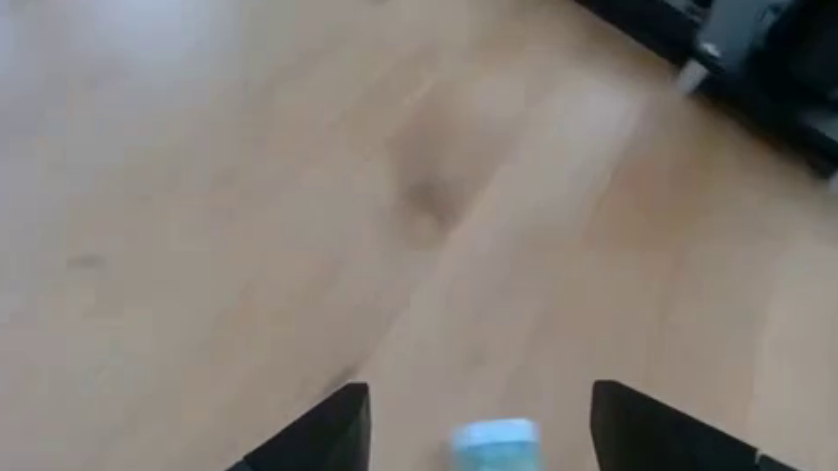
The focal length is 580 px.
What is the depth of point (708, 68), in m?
0.327
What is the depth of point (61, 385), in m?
0.169
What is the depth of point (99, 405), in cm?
17.0
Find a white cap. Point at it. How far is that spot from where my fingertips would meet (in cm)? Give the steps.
Where the fingertips would meet: pixel (496, 409), depth: about 10.9 cm
White cap: pixel (507, 430), depth: about 19.6 cm
Ahead = object depth - fingertip depth = 19.6 - 10.9 = 8.7 cm
Right of the fingertips: about 1.2 cm
Down from the fingertips: about 2.2 cm
Straight-line distance = sqrt(ahead^2 + right^2 + down^2) = sqrt(8.7^2 + 1.2^2 + 2.2^2) = 9.1 cm
